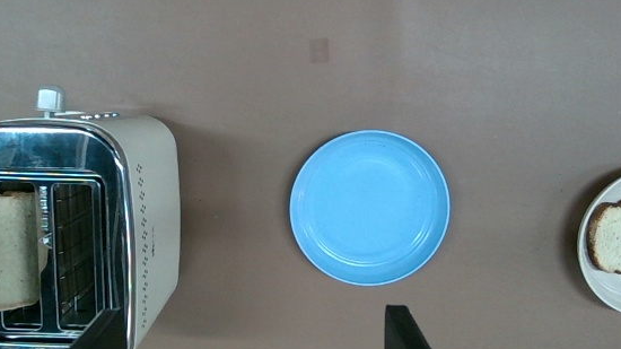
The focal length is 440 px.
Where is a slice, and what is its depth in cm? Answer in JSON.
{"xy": [614, 237], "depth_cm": 54.6}
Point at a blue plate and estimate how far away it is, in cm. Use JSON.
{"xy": [370, 198], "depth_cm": 56.0}
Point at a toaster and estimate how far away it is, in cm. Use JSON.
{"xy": [99, 172], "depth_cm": 38.0}
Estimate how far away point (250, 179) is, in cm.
56.6
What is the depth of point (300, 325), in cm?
59.0
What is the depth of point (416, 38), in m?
0.540
